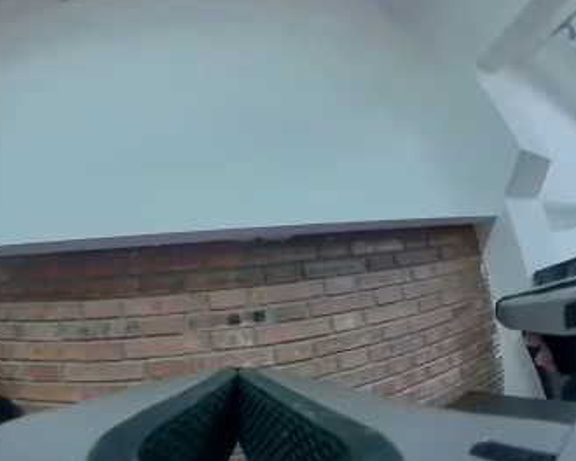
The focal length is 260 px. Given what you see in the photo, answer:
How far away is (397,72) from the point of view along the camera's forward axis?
1.14 m

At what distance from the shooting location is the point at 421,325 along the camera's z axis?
89.8 cm

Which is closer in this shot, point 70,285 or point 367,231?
point 70,285

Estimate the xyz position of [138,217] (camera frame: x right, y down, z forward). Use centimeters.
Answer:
(-36.8, -3.6, 58.5)

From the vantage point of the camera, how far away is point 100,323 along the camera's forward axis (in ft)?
1.90

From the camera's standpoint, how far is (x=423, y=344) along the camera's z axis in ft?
2.87

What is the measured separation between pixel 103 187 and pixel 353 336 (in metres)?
0.85

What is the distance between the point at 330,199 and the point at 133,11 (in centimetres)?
119.7

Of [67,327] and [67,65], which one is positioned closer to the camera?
[67,327]

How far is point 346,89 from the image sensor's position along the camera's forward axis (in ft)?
3.20

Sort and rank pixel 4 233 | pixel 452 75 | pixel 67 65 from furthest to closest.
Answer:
pixel 452 75, pixel 67 65, pixel 4 233

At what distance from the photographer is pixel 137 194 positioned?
60.1 centimetres

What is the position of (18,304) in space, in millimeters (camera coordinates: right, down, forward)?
(-774, 217, 501)

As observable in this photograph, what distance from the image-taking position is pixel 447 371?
34.47 inches

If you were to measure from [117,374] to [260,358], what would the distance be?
403mm

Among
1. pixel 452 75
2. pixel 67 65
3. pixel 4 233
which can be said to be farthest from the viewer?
pixel 452 75

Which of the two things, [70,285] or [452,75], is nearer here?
[70,285]

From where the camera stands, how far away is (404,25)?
1.40 meters

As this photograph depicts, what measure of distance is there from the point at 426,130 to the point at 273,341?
39.95 inches

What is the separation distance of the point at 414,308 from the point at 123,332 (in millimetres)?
954

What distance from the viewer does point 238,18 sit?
3.230 ft

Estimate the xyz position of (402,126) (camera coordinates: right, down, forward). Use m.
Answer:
(0.456, -0.403, 1.001)

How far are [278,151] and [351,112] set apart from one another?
36.1cm
